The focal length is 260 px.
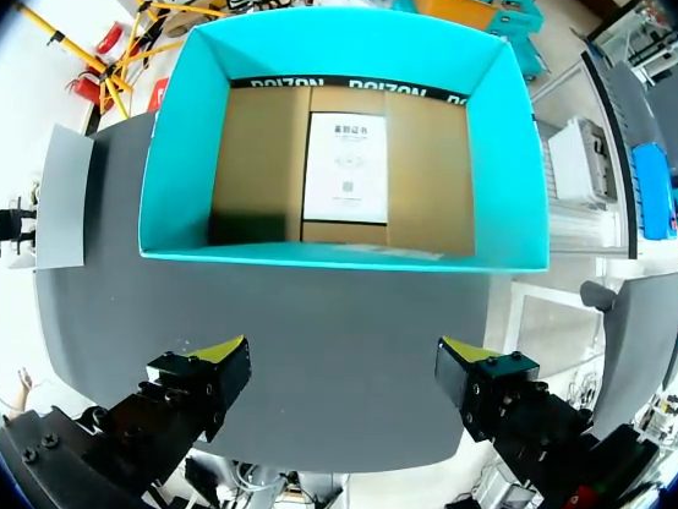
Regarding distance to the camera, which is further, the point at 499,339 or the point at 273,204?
the point at 499,339

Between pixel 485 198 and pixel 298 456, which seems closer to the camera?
pixel 485 198

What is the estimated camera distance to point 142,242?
198mm

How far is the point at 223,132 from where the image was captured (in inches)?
13.47

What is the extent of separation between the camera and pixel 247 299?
0.35 m

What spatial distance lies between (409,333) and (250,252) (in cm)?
24.8

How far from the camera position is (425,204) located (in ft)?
1.13

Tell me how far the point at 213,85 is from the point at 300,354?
16.28 inches

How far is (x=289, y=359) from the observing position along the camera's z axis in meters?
0.35

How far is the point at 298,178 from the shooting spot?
349 mm

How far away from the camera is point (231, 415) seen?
0.36 meters

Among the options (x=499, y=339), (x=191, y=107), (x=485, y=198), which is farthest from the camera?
(x=499, y=339)

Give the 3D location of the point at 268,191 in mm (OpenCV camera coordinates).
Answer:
(-99, -88, 348)

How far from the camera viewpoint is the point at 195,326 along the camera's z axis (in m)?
0.35

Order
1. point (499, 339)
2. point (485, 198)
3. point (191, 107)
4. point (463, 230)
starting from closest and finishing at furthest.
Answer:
1. point (191, 107)
2. point (485, 198)
3. point (463, 230)
4. point (499, 339)

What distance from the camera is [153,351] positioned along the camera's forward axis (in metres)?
0.35

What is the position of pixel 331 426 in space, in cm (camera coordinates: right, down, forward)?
(-1.5, 28.0, 35.4)

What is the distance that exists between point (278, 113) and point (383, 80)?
16.6 cm

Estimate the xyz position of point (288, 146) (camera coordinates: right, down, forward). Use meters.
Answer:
(-0.074, -0.157, 0.347)

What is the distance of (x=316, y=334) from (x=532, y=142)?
0.37m

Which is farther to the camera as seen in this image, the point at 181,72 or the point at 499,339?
the point at 499,339

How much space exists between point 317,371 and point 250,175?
301 millimetres

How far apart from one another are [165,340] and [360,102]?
50.2cm
